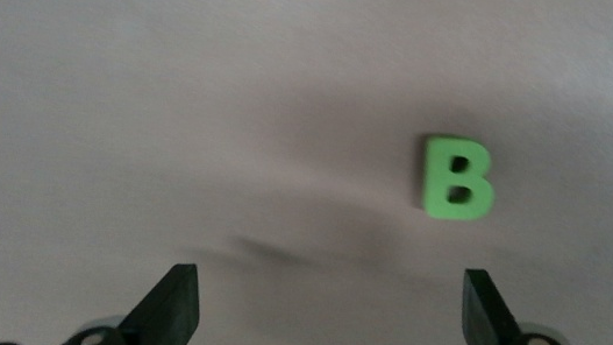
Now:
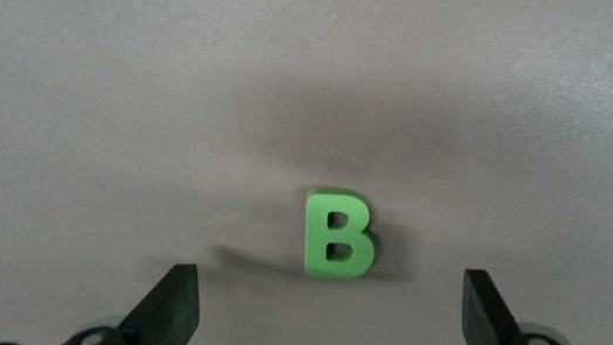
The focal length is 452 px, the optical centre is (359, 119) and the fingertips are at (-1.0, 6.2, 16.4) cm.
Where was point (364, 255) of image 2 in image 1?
[485, 200]
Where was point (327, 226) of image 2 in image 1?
[449, 170]
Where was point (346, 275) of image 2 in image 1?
[465, 218]
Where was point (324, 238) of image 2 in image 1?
[446, 181]
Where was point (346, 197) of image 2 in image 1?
[466, 143]
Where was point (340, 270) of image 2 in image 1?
[459, 214]
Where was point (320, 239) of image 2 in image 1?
[442, 182]
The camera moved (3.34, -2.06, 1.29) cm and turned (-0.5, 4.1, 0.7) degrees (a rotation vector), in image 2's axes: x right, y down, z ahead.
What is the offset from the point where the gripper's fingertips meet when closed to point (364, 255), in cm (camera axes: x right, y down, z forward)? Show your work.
Match in image 1: (485, 200)
Lens distortion: small
Corrected for the turn = (485, 200) rotated by (0.5, -4.1, -0.7) degrees = (452, 193)
Disparity in x = 452 - 364 = 88 px
Pixels from centre = 452 - 359 = 93 px
Depth = (focal length * move right - pixels from centre * move ahead) / disparity = (452 * 3.34 - 93 * 1.29) / 88 = (1509.68 - 119.97) / 88 = 1389.71 / 88 = 15.8 cm
Right of the camera = (x - centre x) * depth / focal length = (364 - 359) * 15.8 / 452 = 0.2 cm
Down from the camera = (y - centre y) * depth / focal length = (255 - 119) * 15.8 / 452 = 4.8 cm
Offset = (right, down, depth) - fingertips = (0.2, 4.8, 15.8) - (-1.0, 6.2, 16.4) = (1.2, -1.4, -0.6) cm
Between the fingers? maybe
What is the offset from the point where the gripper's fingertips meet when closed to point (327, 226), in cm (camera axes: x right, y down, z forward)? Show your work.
Match in image 1: (449, 170)
Lens distortion: small
Corrected for the turn = (449, 170) rotated by (0.5, -4.1, -0.7) degrees = (416, 165)
Disparity in x = 416 - 327 = 89 px
Pixels from centre = 416 - 359 = 57 px
Depth = (focal length * move right - pixels from centre * move ahead) / disparity = (452 * 3.34 - 57 * 1.29) / 89 = (1509.68 - 73.53) / 89 = 1436.15 / 89 = 16.1 cm
Right of the camera = (x - centre x) * depth / focal length = (327 - 359) * 16.1 / 452 = -1.1 cm
Down from the camera = (y - centre y) * depth / focal length = (226 - 119) * 16.1 / 452 = 3.8 cm
Offset = (right, down, depth) - fingertips = (-1.1, 3.8, 16.1) - (-1.0, 6.2, 16.4) = (-0.1, -2.4, -0.3) cm
Between the fingers? no
